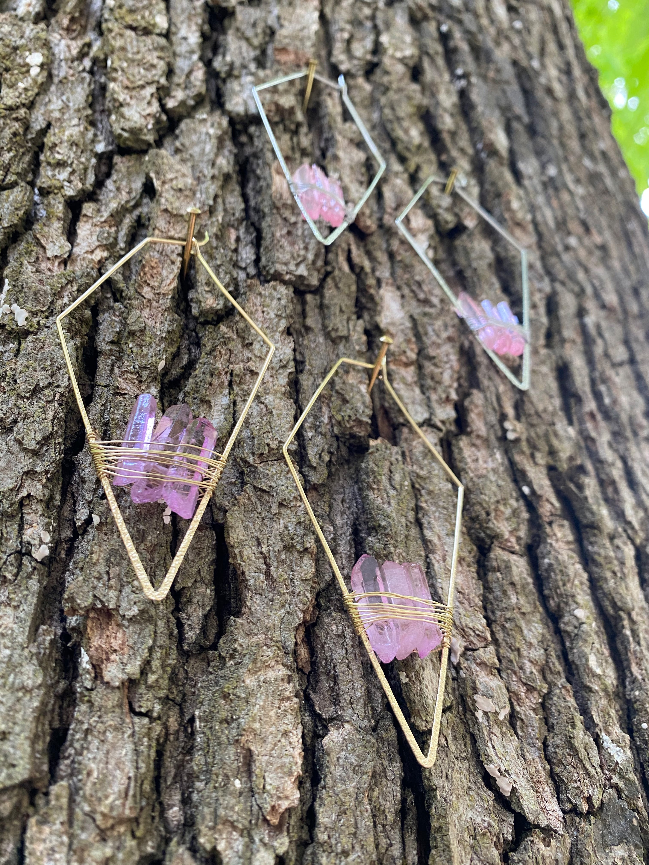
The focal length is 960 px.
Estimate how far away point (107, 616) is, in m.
0.14
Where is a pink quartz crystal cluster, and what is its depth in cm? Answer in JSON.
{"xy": [175, 459], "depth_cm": 14.3}
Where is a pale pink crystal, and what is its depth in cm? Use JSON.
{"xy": [395, 628], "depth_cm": 14.5}
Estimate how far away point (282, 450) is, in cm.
15.9
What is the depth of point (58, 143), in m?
0.17
